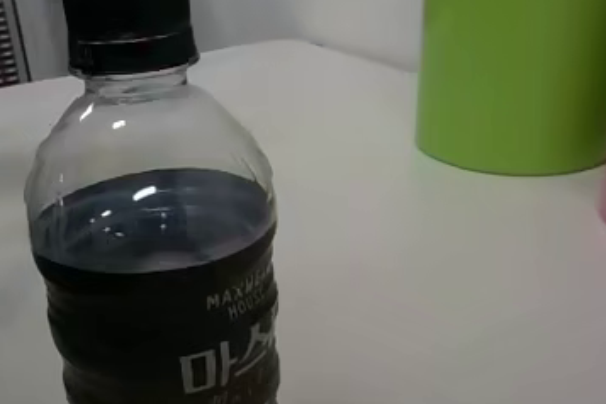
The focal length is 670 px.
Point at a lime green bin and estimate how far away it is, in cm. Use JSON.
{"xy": [523, 4], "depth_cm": 42.8}
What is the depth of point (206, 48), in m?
1.277
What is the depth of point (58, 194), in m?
0.162
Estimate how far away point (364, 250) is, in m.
0.408
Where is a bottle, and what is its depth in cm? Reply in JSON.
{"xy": [153, 233], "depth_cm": 15.8}
